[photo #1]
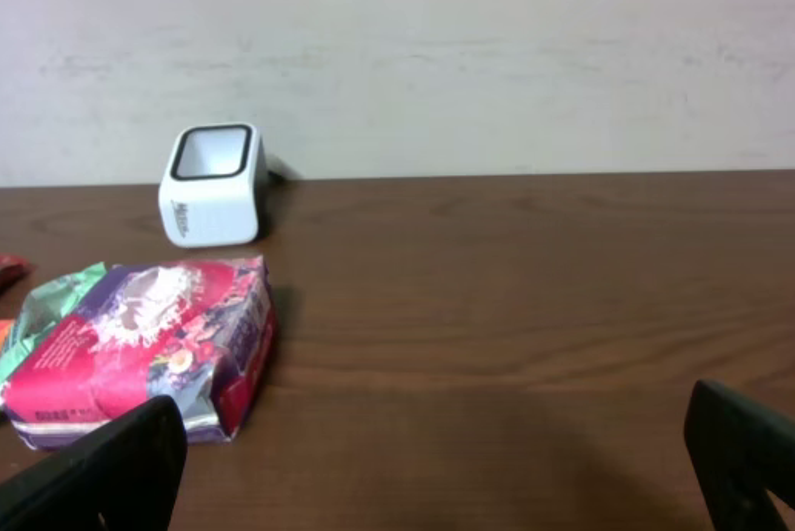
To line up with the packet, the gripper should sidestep left.
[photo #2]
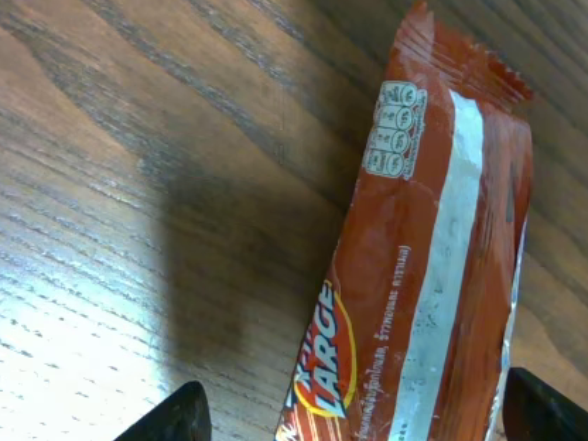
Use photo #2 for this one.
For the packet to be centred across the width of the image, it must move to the left.
